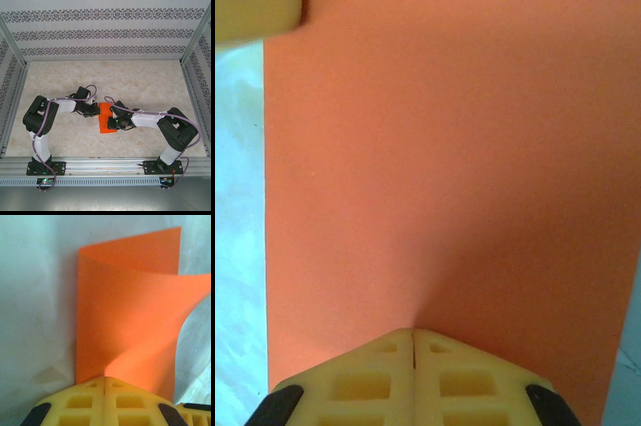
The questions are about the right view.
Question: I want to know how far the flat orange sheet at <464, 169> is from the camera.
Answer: About 78 mm.

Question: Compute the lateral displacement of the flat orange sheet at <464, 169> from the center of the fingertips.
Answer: 11 mm to the right, more or less.

